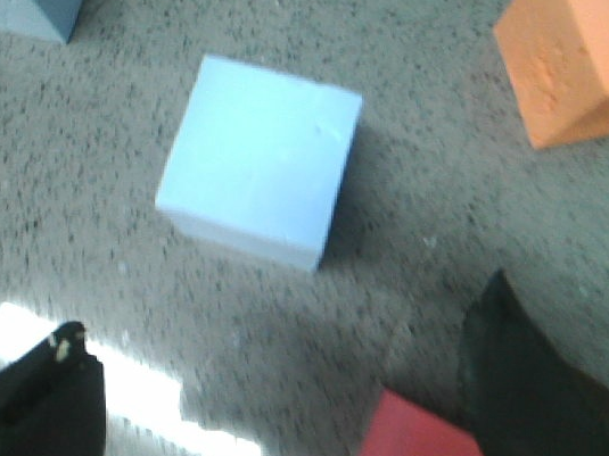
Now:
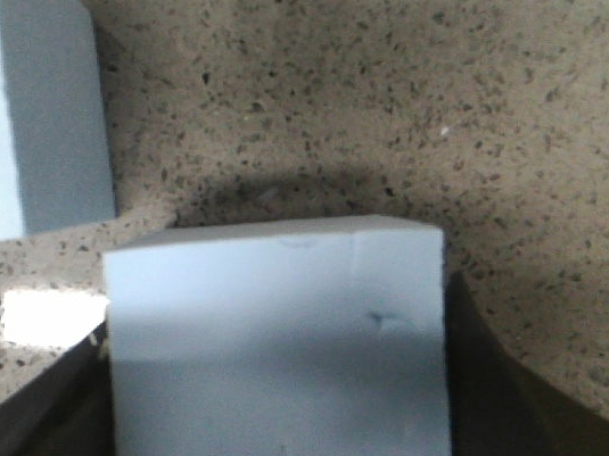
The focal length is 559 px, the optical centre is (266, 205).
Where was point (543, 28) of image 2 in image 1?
[334, 27]
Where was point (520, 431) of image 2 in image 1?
on the gripper
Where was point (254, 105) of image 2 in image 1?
[165, 14]
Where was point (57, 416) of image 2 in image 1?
on the gripper
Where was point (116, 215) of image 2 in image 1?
[67, 44]
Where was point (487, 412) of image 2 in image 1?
on the gripper
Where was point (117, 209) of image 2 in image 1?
[69, 41]
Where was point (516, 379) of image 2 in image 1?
on the gripper
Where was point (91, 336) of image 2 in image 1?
on the gripper
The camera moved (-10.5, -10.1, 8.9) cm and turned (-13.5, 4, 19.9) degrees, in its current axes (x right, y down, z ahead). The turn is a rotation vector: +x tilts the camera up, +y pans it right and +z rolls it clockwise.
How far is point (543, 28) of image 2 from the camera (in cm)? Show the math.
In image 1: (334, 27)
Lens distortion: small
Without the rotation = (334, 27) rotated by (13.5, -4, -19.9) degrees = (205, -137)
Parallax in x = 205 - 543 = -338 px
Pixels from centre = 205 - 266 = -61 px
Depth = (focal length * move right - pixels from centre * move ahead) / parallax = (559 * (-10.5) - (-61) * 8.9) / (-338) = (-5869.5 - (-542.9)) / (-338) = -5326.6 / (-338) = 15.8 cm
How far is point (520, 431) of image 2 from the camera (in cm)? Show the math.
In image 1: it moves with the camera, so can't triangulate
Depth ~ 7.5 cm
